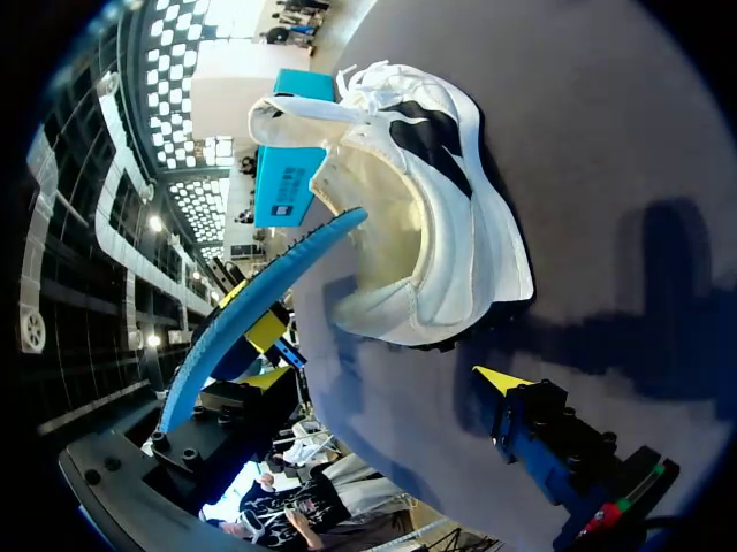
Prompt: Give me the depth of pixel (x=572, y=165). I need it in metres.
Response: 0.107 metres

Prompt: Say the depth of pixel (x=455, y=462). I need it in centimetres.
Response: 21.0 centimetres

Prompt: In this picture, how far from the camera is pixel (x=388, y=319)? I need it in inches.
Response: 4.5 inches

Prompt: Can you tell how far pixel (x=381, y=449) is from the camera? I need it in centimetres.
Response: 35.4 centimetres

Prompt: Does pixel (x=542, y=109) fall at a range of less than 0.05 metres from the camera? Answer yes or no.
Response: No

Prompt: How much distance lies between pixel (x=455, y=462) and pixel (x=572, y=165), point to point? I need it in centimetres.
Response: 30.2 centimetres

